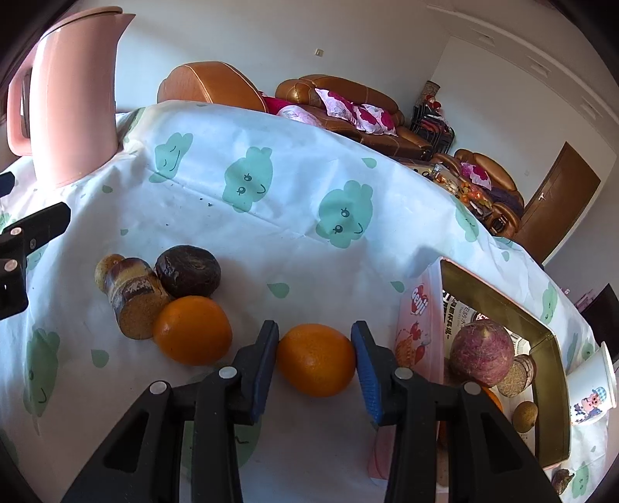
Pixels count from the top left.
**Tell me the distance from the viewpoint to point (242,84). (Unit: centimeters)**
Roughly 83.4 centimeters.

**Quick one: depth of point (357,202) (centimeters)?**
Maybe 19.2 centimeters.

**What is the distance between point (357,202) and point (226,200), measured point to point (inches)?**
It's about 4.5 inches.

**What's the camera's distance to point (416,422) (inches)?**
Roughly 2.0 inches from the viewpoint.

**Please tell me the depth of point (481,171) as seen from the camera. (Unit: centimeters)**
About 254.5 centimeters from the camera.

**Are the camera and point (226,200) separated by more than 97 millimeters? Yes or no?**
yes

